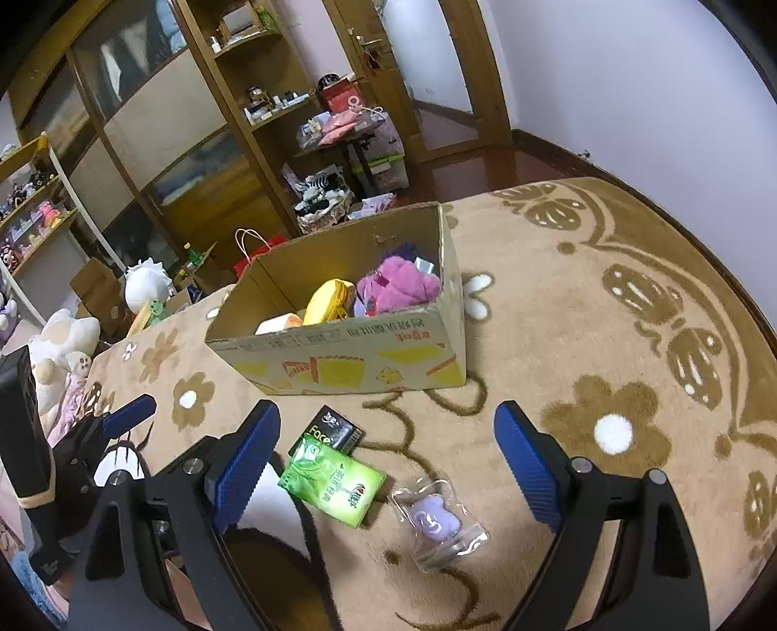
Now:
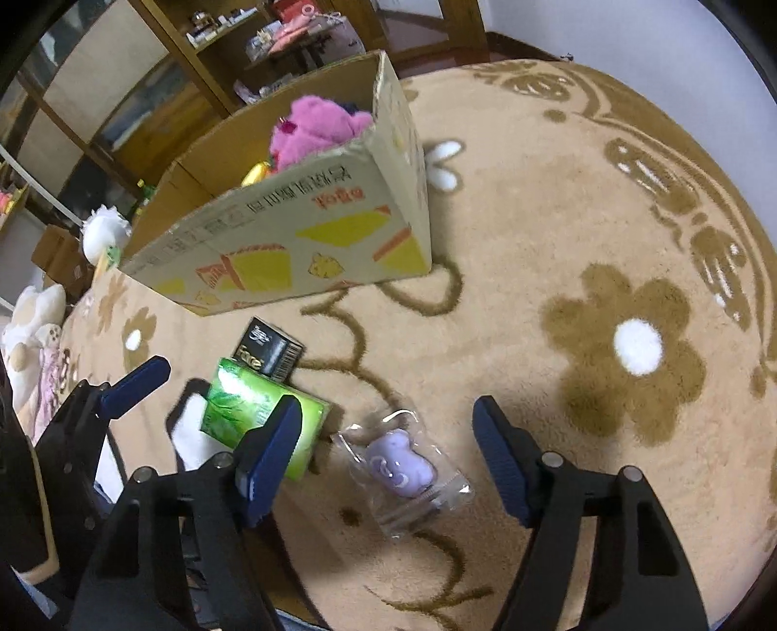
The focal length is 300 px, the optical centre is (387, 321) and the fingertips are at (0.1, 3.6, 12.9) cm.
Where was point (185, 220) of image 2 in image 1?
[294, 329]
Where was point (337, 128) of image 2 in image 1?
[416, 287]
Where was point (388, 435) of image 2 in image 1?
[428, 497]
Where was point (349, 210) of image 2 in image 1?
[417, 344]
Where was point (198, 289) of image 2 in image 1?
[277, 375]
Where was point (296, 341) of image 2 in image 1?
[359, 427]
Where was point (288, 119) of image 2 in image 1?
[381, 274]
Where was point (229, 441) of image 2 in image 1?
[304, 495]
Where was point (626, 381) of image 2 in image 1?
[602, 459]
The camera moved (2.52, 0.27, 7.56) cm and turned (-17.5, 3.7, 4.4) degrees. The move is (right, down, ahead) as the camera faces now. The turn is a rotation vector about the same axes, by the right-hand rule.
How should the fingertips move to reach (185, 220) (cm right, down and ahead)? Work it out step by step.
Match in image 1: (294, 329)
Lens distortion: too large to triangulate
Estimated depth ≈ 13.2 cm
Right of the camera ≈ -11.2 cm
Down from the camera ≈ -5.7 cm
Offset = (right, down, depth) - fingertips = (-11.2, -5.7, 13.2) - (0.1, 3.6, 12.9) = (-11.3, -9.3, 0.3) cm
Between the fingers? no
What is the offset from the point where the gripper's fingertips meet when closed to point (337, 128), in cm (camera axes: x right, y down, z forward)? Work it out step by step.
Match in image 1: (416, 287)
Lens distortion: too large to triangulate
Estimated depth ≈ 11.4 cm
Right of the camera ≈ -2.3 cm
Down from the camera ≈ -8.7 cm
Offset = (right, down, depth) - fingertips = (-2.3, -8.7, 11.4) - (0.1, 3.6, 12.9) = (-2.4, -12.3, -1.5) cm
Between the fingers? no
